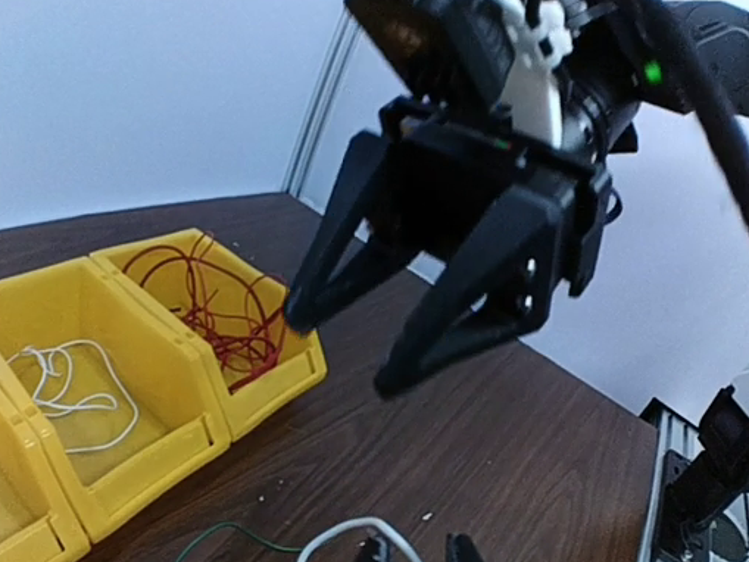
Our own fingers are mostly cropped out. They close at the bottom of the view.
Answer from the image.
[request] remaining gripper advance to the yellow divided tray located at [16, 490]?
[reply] ~0.085 metres
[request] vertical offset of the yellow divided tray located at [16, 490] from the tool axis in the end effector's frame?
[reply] 0.108 metres down
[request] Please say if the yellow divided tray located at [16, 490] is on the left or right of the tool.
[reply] Left
